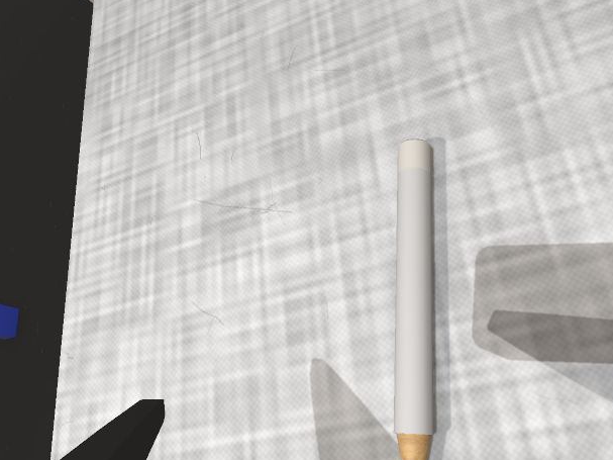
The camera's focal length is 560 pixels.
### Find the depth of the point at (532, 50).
23.5 centimeters

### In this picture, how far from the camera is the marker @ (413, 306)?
20.6 centimeters

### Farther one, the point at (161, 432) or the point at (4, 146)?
the point at (4, 146)

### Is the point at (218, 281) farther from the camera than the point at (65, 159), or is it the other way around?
the point at (65, 159)

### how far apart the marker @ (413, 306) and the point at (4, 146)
211.7 centimeters

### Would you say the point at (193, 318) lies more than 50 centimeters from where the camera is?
no

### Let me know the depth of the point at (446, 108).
24.5 centimeters

